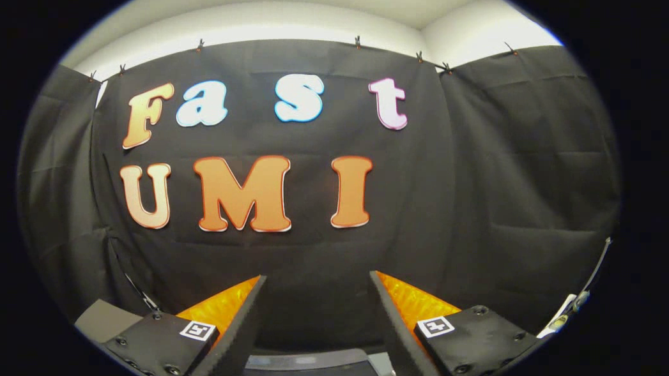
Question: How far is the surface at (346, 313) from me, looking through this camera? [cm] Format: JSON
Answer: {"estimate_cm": 85.5}

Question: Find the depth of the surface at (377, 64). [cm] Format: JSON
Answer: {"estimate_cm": 86.4}

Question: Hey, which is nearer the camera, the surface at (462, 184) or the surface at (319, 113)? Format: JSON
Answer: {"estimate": "surface at (319, 113)"}

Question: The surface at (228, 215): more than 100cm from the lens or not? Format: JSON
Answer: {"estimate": false}

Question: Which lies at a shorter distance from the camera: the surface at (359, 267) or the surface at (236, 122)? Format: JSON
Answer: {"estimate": "surface at (236, 122)"}

